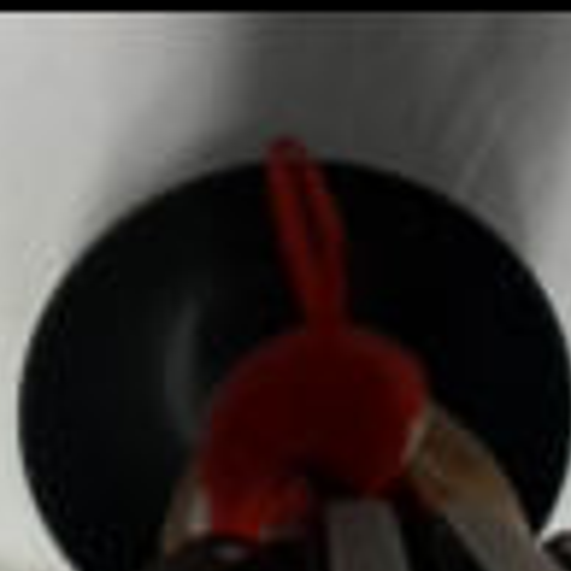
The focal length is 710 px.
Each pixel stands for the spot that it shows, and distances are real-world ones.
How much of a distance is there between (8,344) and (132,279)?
0.073 metres

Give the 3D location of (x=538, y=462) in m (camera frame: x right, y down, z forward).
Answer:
(0.080, 0.057, 0.230)

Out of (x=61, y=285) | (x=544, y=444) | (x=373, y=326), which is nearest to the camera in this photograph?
(x=61, y=285)

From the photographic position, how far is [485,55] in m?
0.258

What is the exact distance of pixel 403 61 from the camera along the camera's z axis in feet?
0.846

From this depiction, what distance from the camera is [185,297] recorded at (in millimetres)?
265

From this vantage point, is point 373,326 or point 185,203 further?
point 373,326

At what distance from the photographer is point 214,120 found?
0.259 m

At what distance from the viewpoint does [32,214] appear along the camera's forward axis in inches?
10.35

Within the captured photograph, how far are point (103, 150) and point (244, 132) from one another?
5.1cm

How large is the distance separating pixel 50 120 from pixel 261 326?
10.6cm

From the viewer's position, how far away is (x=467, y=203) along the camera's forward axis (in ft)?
0.878

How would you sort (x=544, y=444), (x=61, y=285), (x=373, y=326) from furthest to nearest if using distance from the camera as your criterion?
(x=373, y=326) → (x=544, y=444) → (x=61, y=285)

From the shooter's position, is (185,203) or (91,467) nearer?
(185,203)

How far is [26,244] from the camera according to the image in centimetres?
26.5

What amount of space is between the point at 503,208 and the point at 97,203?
0.479ft

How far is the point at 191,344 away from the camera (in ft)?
0.893

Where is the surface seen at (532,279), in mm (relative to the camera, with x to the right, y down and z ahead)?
(67, -1, 204)

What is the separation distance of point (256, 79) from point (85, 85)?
59 mm

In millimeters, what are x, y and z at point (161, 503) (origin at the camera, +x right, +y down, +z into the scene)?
(-48, 84, 264)

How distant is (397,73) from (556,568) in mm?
196

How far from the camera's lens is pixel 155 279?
24.7 cm

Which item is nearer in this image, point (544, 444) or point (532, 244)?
point (544, 444)
